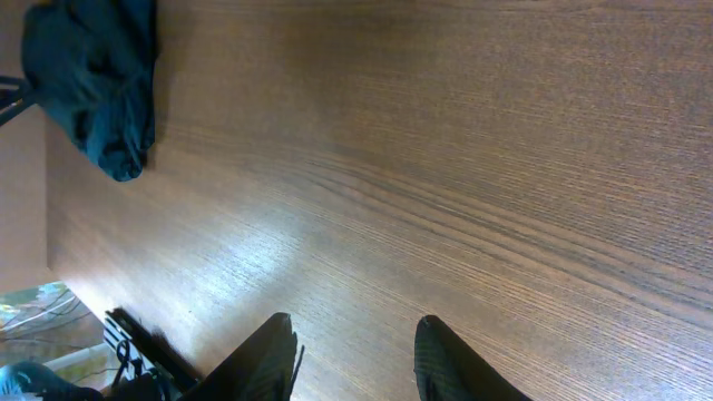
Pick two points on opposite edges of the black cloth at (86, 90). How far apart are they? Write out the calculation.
Physical size ≈ 17.0 cm
Edges: (33, 90), (152, 90)
Apparent size = 152 − 33 = 119 px
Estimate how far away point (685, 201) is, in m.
0.21
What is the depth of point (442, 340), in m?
0.07
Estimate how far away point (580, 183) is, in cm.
23.4
